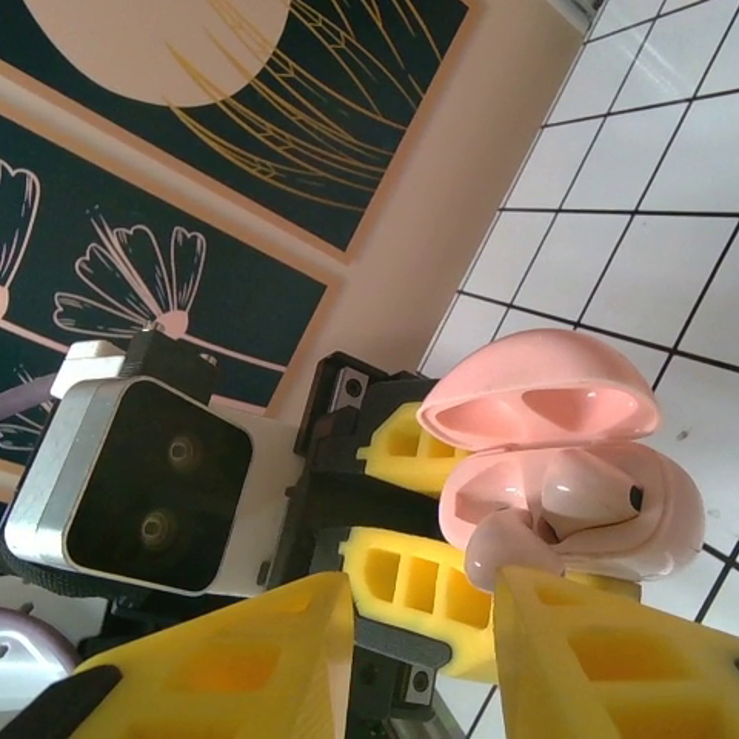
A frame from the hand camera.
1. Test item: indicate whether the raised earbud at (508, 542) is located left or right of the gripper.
Confirmed: right.
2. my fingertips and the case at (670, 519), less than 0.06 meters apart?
yes
